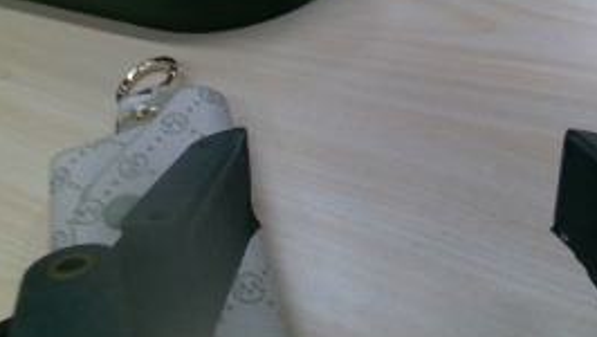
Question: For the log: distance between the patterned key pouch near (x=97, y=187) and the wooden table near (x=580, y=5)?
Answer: 193 millimetres.

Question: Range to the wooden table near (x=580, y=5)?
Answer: 185 millimetres.

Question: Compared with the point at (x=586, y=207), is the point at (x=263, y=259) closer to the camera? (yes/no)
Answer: No.

